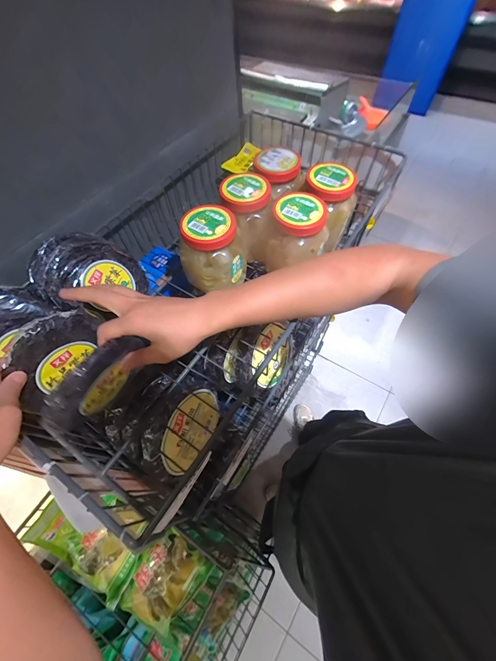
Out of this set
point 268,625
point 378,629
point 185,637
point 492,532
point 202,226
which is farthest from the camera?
point 268,625

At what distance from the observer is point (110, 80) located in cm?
43.1

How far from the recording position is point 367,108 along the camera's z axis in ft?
6.597

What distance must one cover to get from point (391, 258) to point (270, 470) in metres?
1.355

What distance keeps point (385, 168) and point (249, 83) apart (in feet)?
3.588

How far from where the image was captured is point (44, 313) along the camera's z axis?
0.413 meters

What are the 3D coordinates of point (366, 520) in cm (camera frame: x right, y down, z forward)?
(12.7, 20.4, 29.5)

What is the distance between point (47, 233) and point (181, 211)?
12.58 inches

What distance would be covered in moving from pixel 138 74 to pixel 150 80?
0.025 m

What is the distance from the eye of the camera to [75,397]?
0.310 metres

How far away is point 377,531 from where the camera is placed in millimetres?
276

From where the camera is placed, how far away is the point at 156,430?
19.74 inches

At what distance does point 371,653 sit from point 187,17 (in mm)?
832

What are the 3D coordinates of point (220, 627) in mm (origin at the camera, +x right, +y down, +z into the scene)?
(-63, 682, 633)

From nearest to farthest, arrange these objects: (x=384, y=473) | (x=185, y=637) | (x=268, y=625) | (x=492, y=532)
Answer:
(x=492, y=532), (x=384, y=473), (x=185, y=637), (x=268, y=625)

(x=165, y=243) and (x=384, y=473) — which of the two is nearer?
(x=384, y=473)

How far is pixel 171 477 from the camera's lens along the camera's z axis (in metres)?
0.552

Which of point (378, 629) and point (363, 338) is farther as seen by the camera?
point (363, 338)

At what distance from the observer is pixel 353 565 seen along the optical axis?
0.914 feet

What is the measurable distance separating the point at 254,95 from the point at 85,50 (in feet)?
3.907

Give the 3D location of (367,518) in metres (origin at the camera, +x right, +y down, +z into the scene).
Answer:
(0.129, 0.203, 0.297)

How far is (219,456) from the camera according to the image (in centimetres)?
69.4

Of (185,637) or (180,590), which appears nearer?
(180,590)
